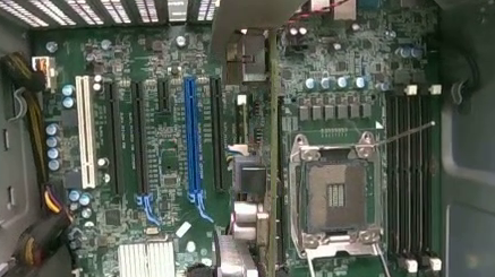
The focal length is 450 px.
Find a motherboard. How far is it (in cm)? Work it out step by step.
Pixel: (160, 143)
Edge pixels: (47, 162), (438, 158)
Apparent size = sqrt((438 - 47)^2 + (162 - 158)^2) = 391 px
Real size: about 31.7 cm
Distance = focal length * real size / apparent size = 450 * 31.7 / 391 = 36.5 cm
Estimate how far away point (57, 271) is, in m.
0.305
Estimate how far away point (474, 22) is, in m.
0.320
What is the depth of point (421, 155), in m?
0.369
